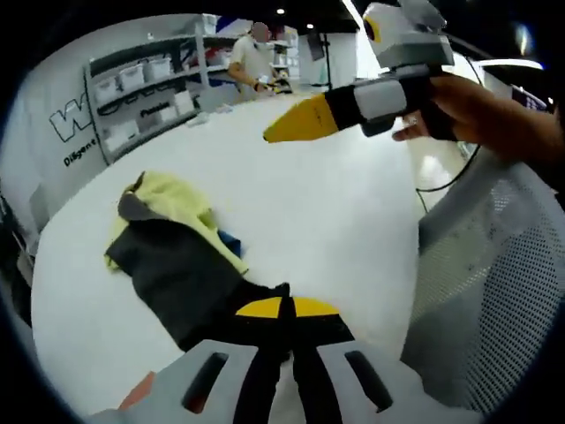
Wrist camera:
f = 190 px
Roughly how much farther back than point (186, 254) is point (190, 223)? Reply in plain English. Taking point (186, 254) as the reference, point (190, 223) is farther away by 3.3 cm.
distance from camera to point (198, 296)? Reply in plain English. The z-distance from the camera to point (198, 296) is 14.6 cm.
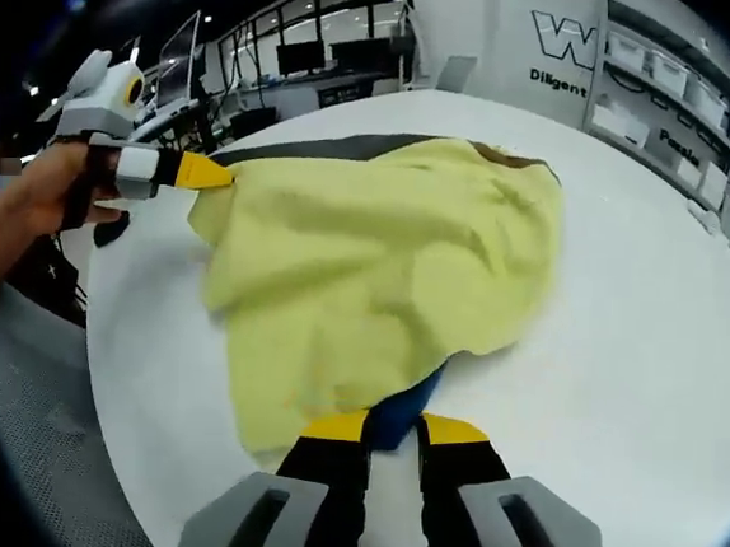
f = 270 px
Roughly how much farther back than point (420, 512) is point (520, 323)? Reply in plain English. Taking point (420, 512) as the reference, point (520, 323) is farther away by 6.2 cm.
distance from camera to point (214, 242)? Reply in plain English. The z-distance from the camera to point (214, 242) is 19.3 cm.
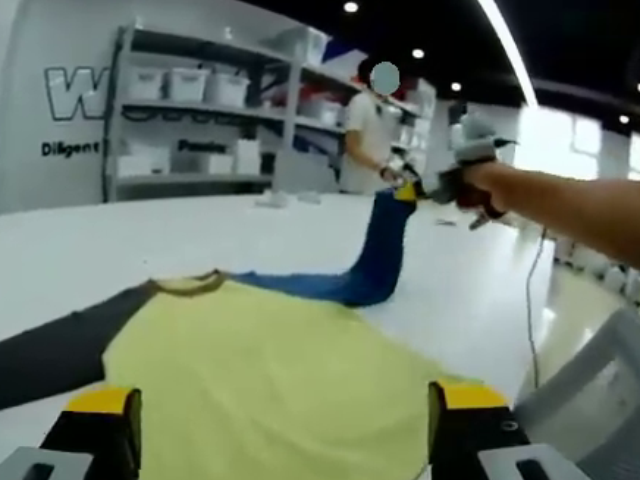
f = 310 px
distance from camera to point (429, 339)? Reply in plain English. The z-distance from the camera to point (429, 339) is 41.1 cm.
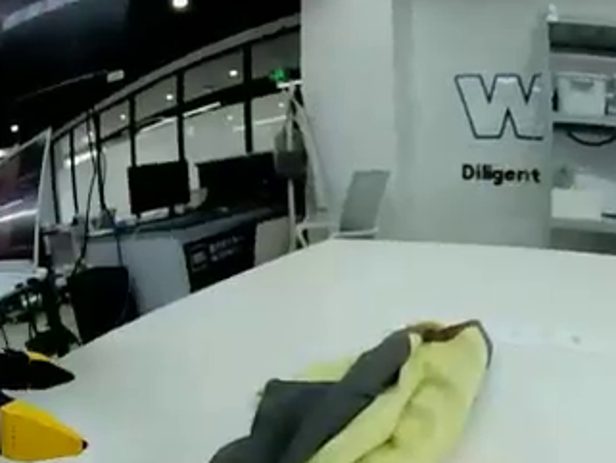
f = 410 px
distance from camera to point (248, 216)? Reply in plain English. The z-distance from the camera to point (248, 216) is 261.6 cm.
